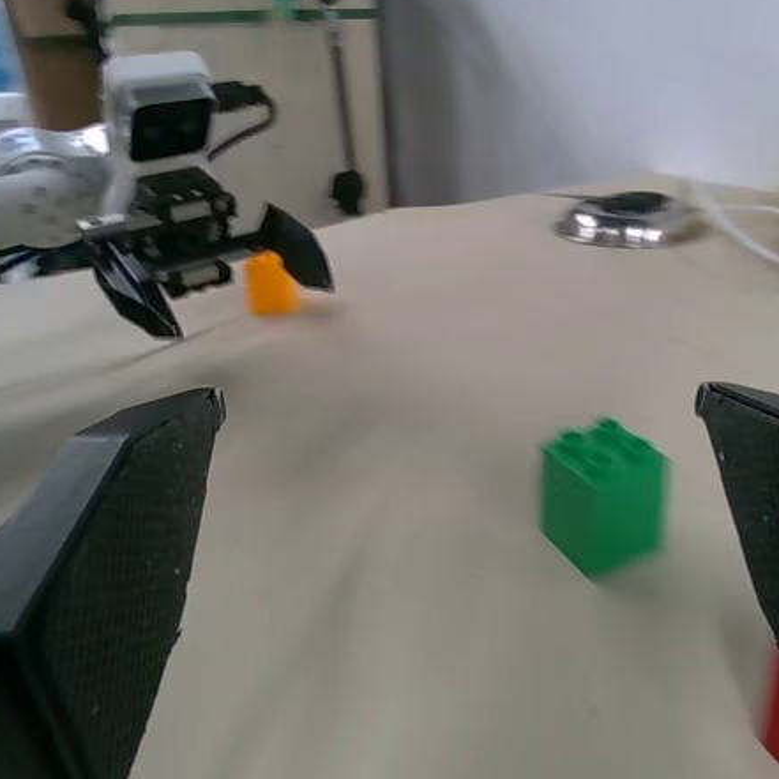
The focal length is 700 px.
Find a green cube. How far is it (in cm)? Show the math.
Position in the image: (605, 474)
Opposite edges: (601, 573), (606, 419)
Size in the image = √((606 - 601)² + (573 - 419)²) = 154 px
Physical size ≈ 5.4 cm
Distance from the camera = focal length × physical size / size in the image = 700 × 5.4 / 154 = 24.5 cm
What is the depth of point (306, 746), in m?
0.192
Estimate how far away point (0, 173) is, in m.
0.357
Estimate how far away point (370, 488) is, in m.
0.304
